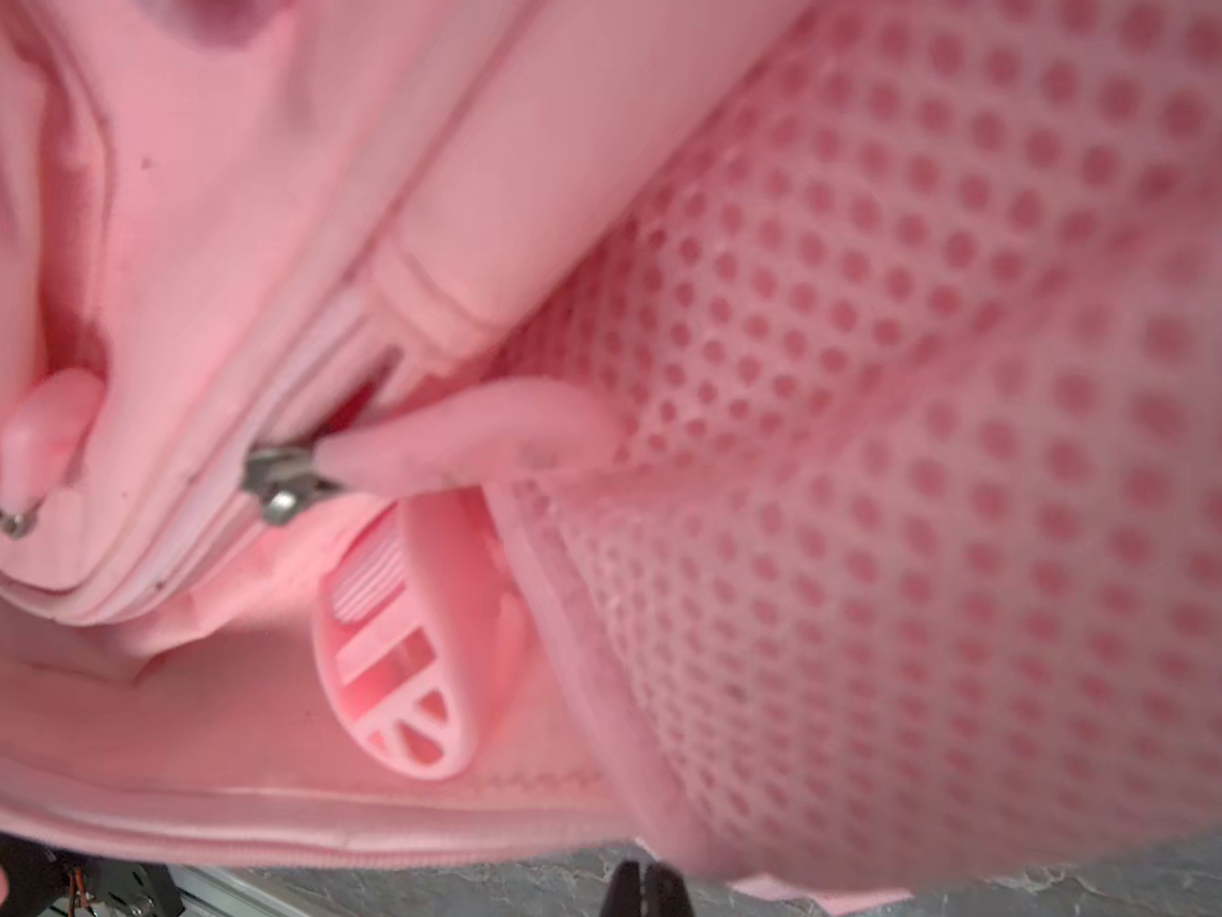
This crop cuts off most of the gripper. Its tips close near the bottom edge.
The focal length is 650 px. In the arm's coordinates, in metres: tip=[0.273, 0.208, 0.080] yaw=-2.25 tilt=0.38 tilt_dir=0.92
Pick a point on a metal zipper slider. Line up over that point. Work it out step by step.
Metal zipper slider: at (284, 480)
Where the gripper would land: (753, 624)
Gap right in the picture ≈ -0.040 m
Gap up in the picture ≈ 0.060 m
Picture right, in the arm's axes = (cos(yaw), sin(yaw)) = (cos(-2.25), sin(-2.25)) = (-0.628, -0.778)
Picture up, in the arm's axes = (-sin(yaw), cos(yaw)) = (0.778, -0.628)
Move = gap right × picture right + gap up × picture up = -0.040 × (-0.628, -0.778) + 0.060 × (0.778, -0.628) = (0.072, -0.007) m
New position = tip + move = (0.273, 0.208) + (0.072, -0.007) = (0.345, 0.201) m
Length of the move = √(0.072² + (-0.007)²) = 0.072 m
Already lined up (within 0.02 m)? 0.072 ≥ 0.02, so no
